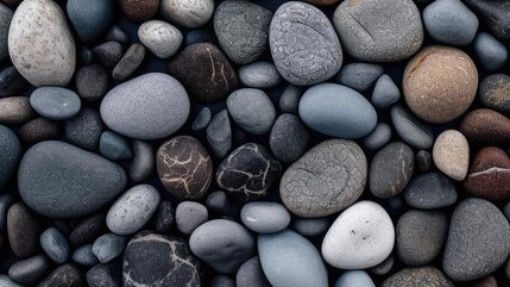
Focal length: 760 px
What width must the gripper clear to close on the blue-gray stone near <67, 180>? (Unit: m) Approximately 0.038m.
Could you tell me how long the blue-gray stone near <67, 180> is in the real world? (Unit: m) Approximately 0.055m.
